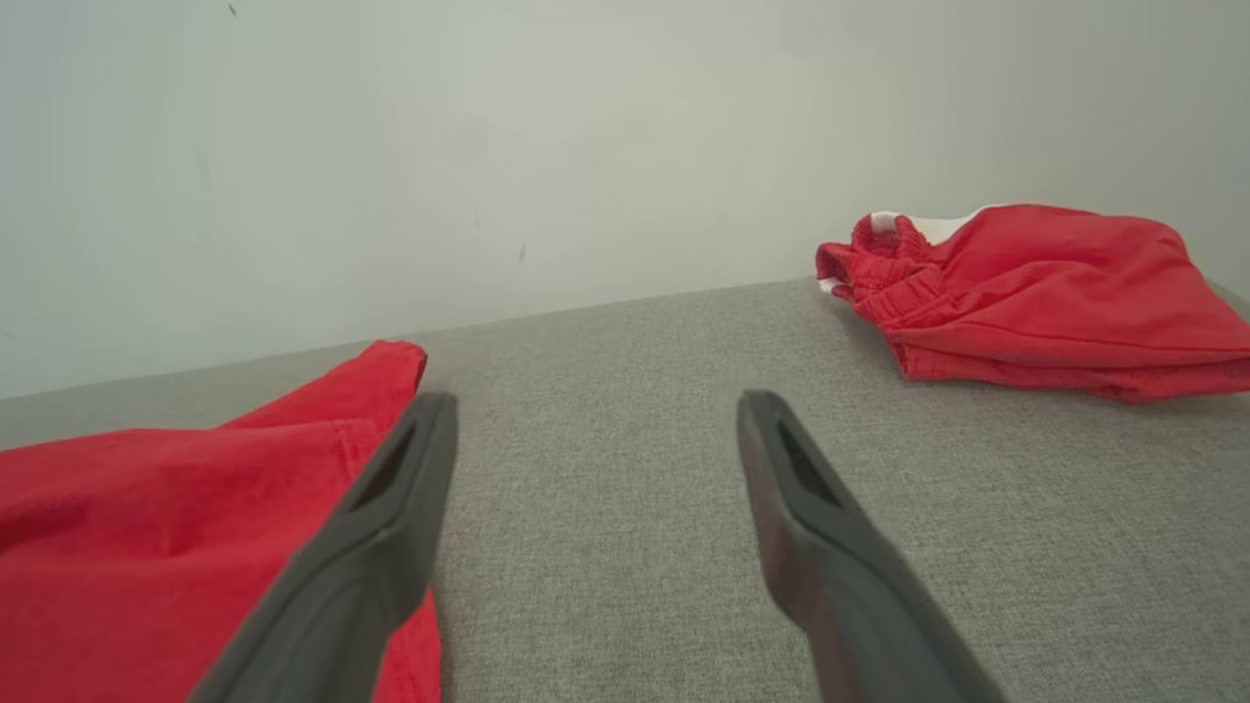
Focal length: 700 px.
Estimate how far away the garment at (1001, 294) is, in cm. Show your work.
Real size ≈ 19.1 cm
Edges: (817, 273), (1242, 322)
Size in the image = √((1242 - 817)² + (322 - 273)²) = 428 px
Depth = focal length · real size / size in the image = 700 · 19.1 / 428 = 31.2 cm
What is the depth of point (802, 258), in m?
0.61
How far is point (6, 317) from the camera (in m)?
0.69
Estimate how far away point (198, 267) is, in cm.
65.0
